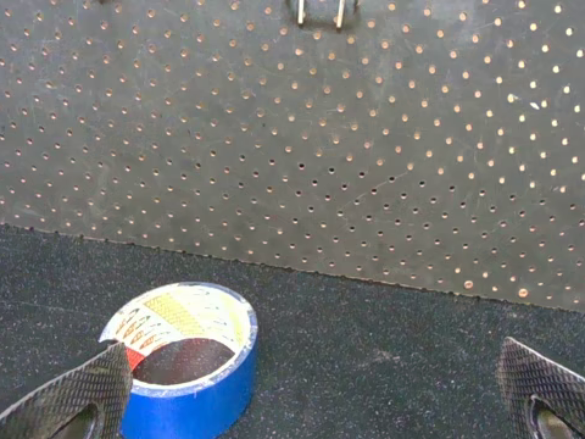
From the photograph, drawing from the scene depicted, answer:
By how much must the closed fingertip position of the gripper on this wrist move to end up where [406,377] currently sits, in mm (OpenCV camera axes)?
(77, 83, 185)

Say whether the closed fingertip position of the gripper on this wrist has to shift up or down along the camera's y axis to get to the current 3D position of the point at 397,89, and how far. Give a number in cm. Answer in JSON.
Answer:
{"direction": "up", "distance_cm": 13.1}

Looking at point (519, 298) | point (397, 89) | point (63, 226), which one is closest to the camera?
point (397, 89)

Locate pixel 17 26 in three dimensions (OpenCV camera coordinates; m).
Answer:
(-0.217, -0.153, 0.328)

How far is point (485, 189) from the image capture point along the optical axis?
1.064 feet

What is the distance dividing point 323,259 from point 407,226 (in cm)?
8.3

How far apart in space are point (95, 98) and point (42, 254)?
15.1cm

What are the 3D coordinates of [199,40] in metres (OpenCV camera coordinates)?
(-0.071, -0.137, 0.311)

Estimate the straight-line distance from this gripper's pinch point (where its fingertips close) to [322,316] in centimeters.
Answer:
23.8

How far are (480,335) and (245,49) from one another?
0.982 feet

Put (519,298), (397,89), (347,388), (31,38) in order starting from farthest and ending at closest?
(519,298), (31,38), (397,89), (347,388)

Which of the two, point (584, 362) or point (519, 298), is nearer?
point (584, 362)

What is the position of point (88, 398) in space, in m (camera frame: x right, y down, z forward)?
(-0.040, 0.035, 0.080)

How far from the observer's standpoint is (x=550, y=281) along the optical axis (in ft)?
1.147

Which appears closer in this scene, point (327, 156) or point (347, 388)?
point (347, 388)

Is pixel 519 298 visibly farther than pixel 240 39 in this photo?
Yes

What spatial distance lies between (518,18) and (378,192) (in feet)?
0.526

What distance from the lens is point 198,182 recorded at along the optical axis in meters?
0.362

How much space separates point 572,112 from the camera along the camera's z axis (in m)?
0.290

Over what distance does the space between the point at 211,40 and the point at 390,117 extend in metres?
0.150

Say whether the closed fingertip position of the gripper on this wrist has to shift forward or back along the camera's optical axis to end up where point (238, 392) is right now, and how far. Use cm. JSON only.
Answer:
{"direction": "forward", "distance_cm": 14.1}

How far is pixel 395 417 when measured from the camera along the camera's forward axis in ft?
0.838

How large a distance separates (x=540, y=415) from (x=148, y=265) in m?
0.348

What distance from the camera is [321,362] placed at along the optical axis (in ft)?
0.951

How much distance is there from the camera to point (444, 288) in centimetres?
36.9

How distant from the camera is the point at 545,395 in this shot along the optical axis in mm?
76

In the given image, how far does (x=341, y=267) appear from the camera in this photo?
0.376 meters
